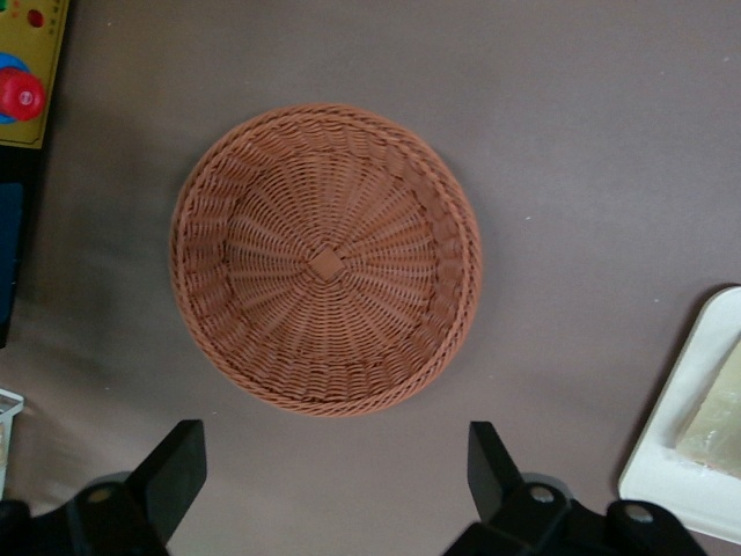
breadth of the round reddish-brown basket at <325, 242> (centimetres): 29
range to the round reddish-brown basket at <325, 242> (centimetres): 45
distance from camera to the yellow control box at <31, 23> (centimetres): 39
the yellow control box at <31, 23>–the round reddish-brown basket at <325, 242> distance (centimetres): 32
